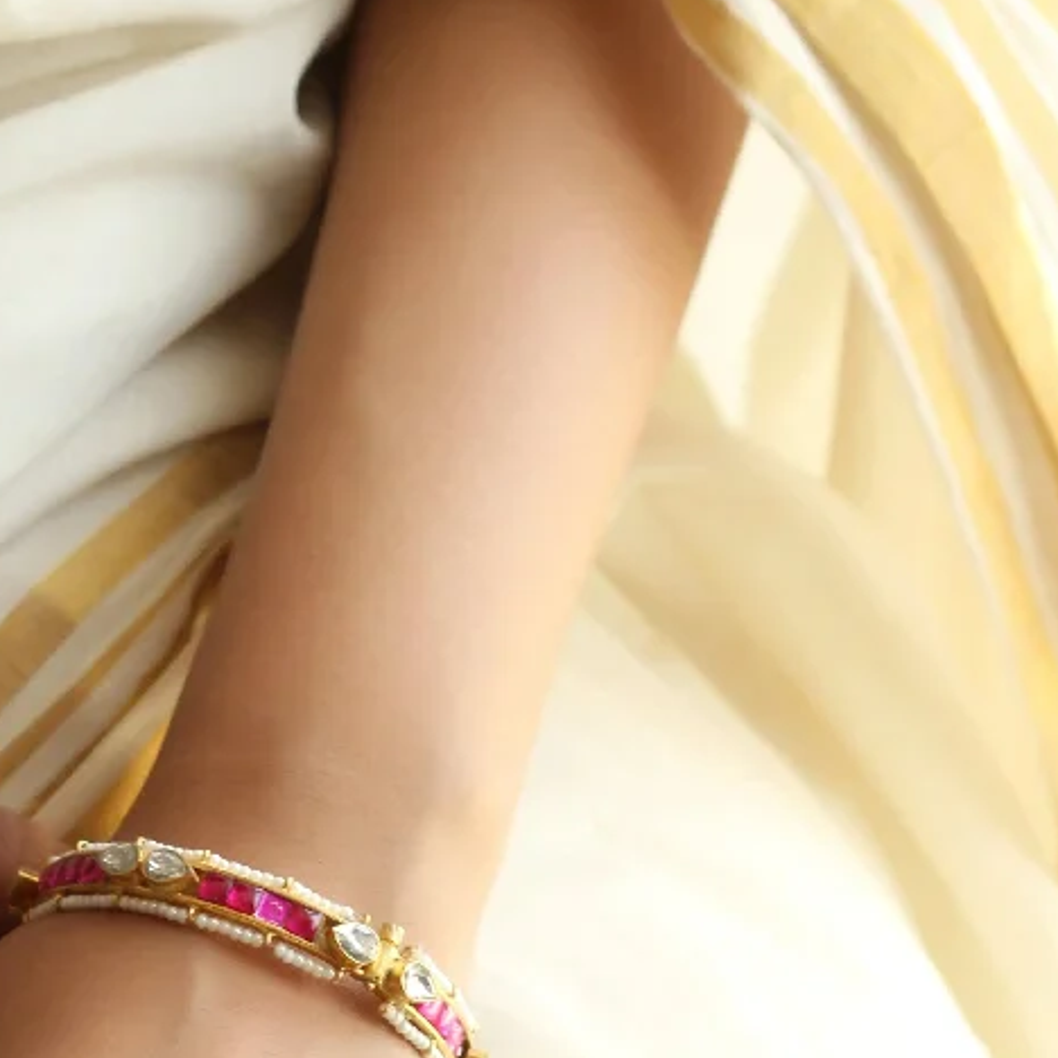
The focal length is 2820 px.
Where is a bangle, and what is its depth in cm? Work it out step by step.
Position in the image: (270, 930)
Edge pixels: (66, 853), (473, 1020)
Size in pixels = √((473 - 66)² + (1020 - 853)²) = 440 px
True size ≈ 6.1 cm
Depth = focal length × true size / size in pixels = 2820 × 6.1 / 440 = 39.1 cm
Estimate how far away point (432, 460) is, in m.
0.427
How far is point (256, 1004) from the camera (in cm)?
38.9
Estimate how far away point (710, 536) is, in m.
0.531
